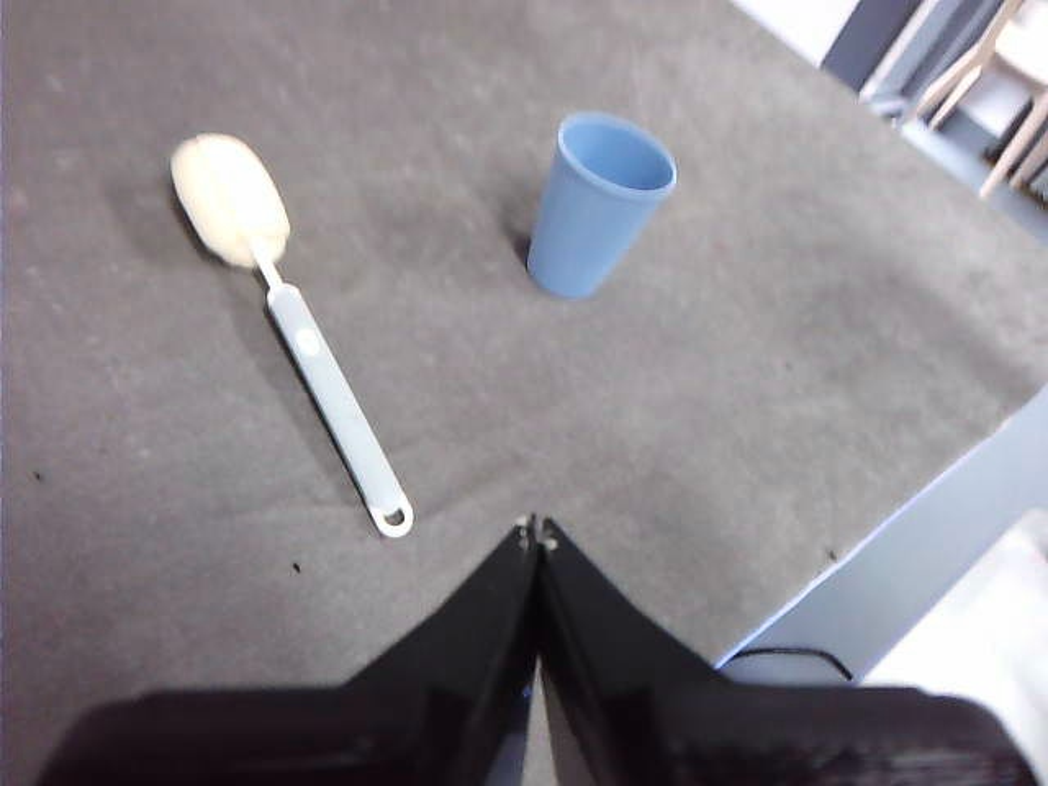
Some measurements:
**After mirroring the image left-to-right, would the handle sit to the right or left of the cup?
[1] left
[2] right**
2

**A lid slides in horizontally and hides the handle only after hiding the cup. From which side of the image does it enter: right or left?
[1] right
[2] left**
1

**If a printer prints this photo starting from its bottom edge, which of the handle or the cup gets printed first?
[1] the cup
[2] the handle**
2

